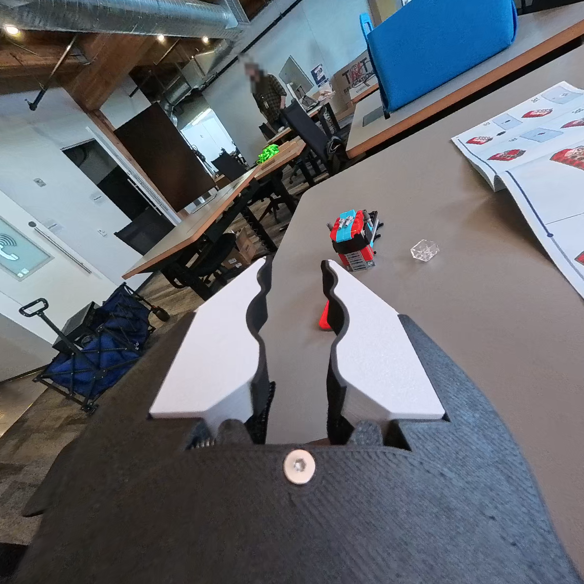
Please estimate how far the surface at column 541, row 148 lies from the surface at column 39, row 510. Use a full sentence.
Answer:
A string stretched from the surface at column 541, row 148 to the surface at column 39, row 510 would measure 78.9 centimeters.
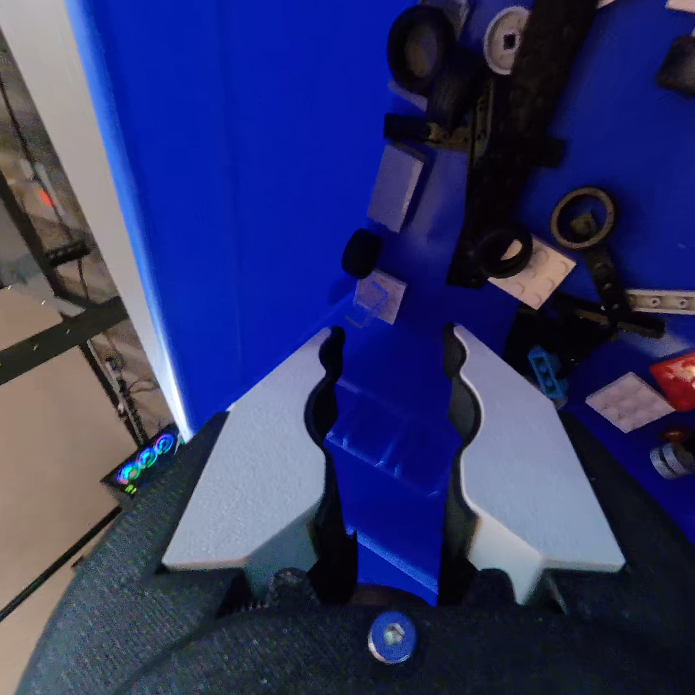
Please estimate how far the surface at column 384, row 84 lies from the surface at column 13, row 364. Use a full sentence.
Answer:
A string stretched from the surface at column 384, row 84 to the surface at column 13, row 364 would measure 155.3 centimeters.
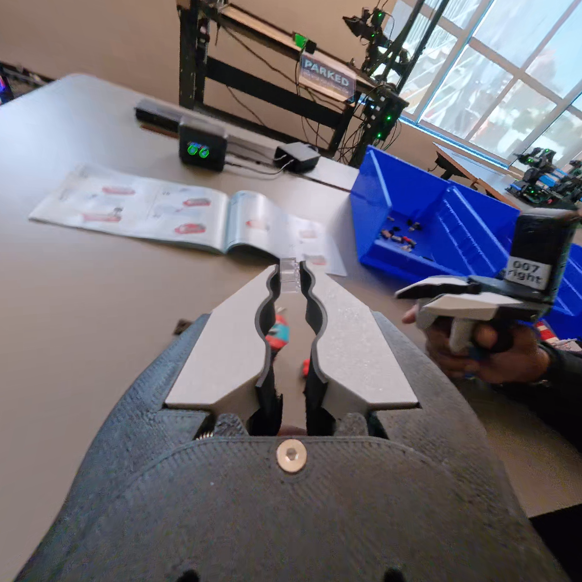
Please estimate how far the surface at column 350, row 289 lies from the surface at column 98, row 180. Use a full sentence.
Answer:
A string stretched from the surface at column 350, row 289 to the surface at column 98, row 180 would measure 36.9 centimeters.
